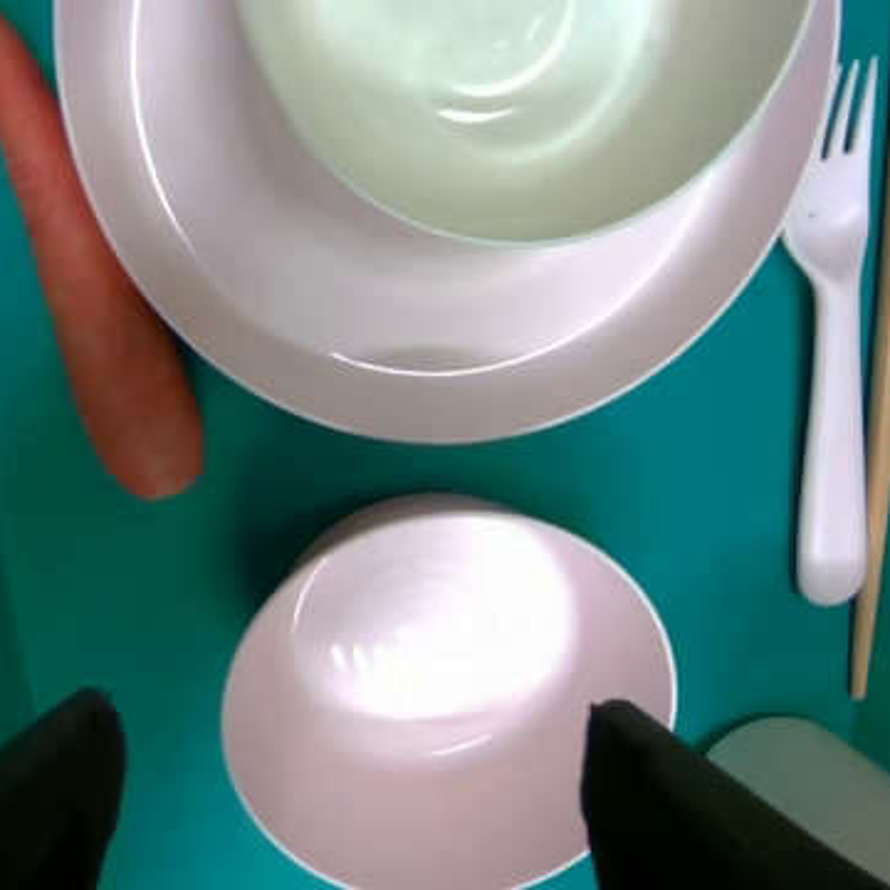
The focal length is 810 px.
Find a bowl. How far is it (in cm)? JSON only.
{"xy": [515, 119], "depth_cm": 20.7}
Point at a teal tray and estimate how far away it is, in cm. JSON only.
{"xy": [102, 589], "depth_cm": 24.5}
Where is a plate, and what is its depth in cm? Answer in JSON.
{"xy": [421, 337], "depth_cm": 22.2}
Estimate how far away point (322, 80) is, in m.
0.202
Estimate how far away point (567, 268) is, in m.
0.218
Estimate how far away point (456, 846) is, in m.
0.237
